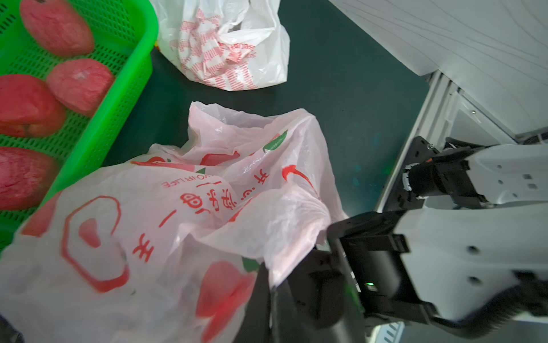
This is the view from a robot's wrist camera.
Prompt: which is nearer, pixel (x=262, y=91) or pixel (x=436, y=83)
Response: Pixel (x=262, y=91)

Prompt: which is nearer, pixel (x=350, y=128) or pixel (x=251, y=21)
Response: Pixel (x=251, y=21)

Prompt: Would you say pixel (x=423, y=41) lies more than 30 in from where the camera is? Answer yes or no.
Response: No

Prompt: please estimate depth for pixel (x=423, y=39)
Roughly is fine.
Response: ~19 in

